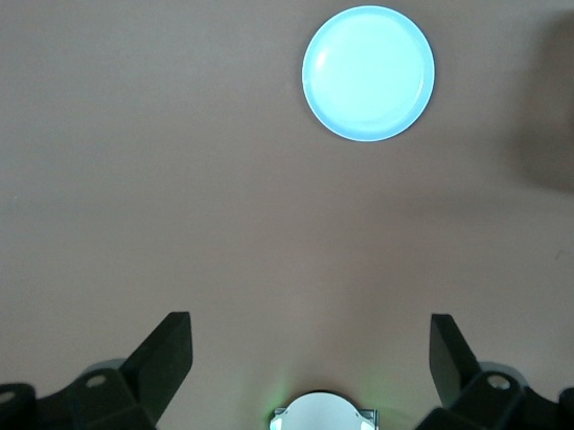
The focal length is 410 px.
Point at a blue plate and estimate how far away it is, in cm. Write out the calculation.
Location: (368, 66)
Edges: (368, 6), (368, 140)
Size in the image = 140 - 6 = 134 px
Actual size ≈ 18.4 cm
Depth = focal length * actual size / size in the image = 410 * 18.4 / 134 = 56.3 cm
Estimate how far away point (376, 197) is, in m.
0.631
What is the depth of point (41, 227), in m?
0.666
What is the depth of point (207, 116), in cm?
61.1
